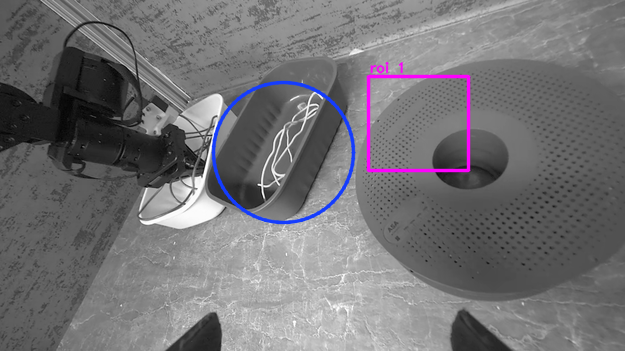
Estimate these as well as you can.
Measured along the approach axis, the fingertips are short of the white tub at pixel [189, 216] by 26.9 cm.
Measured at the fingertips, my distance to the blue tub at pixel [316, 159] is 26.1 cm.
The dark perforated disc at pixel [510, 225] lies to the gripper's right.
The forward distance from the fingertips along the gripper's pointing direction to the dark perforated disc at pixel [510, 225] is 7.4 cm.
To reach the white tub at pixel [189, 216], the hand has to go left.
